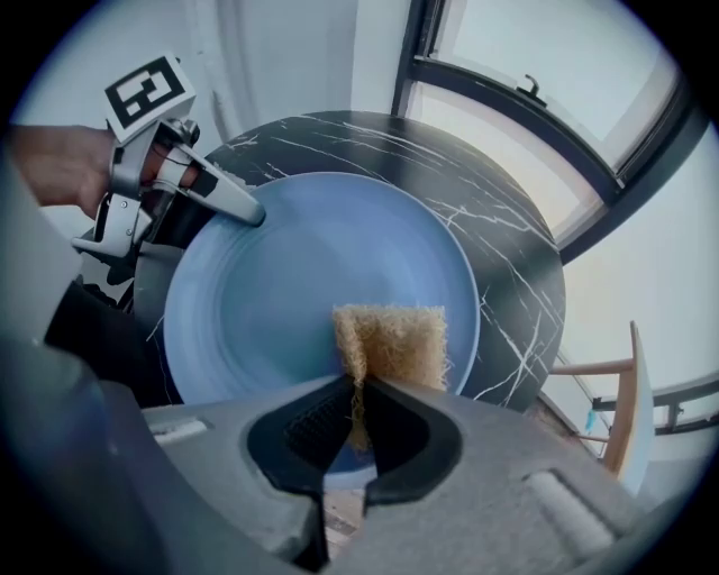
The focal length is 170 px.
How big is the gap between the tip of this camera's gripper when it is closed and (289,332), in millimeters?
57

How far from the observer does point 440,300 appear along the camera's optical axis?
13.4cm

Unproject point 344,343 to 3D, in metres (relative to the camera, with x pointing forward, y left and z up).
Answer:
(0.107, 0.011, -0.036)

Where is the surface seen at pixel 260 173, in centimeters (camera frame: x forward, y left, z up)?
(21.8, 16.3, 18.5)

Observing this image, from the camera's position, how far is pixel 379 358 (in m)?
0.10

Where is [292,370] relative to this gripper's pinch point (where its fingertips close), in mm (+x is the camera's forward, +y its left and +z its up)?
(9, 45, -9)

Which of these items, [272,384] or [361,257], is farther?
[361,257]

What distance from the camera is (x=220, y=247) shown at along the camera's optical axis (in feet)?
0.46

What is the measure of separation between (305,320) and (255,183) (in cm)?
22.8

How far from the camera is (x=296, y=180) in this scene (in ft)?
0.52

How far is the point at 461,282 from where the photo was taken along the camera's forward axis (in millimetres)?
130

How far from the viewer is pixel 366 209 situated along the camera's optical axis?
0.17 meters

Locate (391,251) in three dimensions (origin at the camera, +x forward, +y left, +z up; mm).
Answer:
(154, -28, 35)

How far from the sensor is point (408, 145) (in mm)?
289

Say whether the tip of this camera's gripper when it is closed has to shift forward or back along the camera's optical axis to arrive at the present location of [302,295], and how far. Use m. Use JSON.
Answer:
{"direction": "forward", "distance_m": 0.034}

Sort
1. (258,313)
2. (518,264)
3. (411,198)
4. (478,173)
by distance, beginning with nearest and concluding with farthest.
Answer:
1. (258,313)
2. (411,198)
3. (518,264)
4. (478,173)

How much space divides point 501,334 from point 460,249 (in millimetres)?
97

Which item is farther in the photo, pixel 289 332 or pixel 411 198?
pixel 411 198

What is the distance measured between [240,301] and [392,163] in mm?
296

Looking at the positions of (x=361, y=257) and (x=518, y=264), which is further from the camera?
(x=518, y=264)

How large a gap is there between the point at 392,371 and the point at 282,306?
0.10m

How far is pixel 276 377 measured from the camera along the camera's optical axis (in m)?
0.11

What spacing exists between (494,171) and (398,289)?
43.4cm

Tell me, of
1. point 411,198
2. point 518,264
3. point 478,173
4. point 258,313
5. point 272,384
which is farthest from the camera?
point 478,173

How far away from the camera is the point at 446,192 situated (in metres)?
0.22

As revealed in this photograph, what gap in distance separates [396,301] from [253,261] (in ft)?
0.46

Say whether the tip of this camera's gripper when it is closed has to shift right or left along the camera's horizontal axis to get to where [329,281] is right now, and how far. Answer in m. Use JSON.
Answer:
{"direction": "left", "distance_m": 0.021}
